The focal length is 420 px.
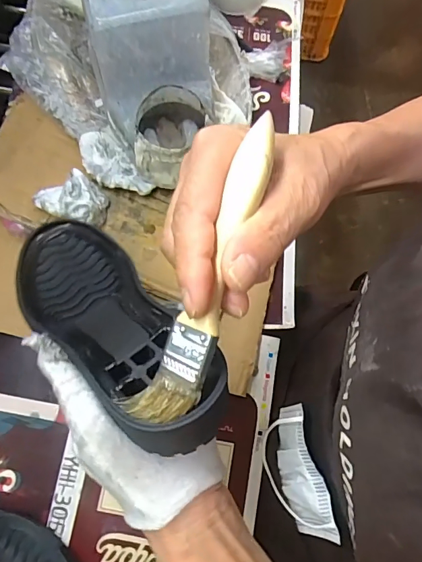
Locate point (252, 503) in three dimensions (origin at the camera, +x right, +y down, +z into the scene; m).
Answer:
(0.034, 0.183, 0.342)

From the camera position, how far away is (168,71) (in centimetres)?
37.8

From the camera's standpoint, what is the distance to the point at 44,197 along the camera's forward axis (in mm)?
391

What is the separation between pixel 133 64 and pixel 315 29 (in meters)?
1.29

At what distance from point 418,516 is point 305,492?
15.1 cm

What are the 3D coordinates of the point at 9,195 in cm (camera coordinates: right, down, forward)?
(-19.6, -8.3, 40.4)

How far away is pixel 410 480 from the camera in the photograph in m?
0.17

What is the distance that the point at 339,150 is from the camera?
226 millimetres

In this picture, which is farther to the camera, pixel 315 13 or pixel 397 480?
pixel 315 13

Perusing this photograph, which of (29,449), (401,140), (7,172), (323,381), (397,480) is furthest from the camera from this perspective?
(7,172)

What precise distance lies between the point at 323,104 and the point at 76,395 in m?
1.44

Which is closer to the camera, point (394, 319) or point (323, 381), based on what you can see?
point (394, 319)

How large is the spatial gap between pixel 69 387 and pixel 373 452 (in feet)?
0.50

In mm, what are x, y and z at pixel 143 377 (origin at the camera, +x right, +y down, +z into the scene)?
(-33, 48, 205)

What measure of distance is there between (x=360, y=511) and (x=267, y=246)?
0.453ft

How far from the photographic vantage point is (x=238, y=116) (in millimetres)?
427

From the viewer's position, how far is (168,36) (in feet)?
1.14

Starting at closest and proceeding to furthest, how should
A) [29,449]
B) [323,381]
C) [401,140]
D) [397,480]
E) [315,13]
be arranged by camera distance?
[397,480] < [401,140] < [323,381] < [29,449] < [315,13]

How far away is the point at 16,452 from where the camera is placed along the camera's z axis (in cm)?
36.1

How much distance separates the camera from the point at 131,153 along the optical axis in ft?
1.34

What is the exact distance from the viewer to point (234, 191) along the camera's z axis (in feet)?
0.60

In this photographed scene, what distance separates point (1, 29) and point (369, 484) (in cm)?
66.4

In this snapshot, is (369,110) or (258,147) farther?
(369,110)
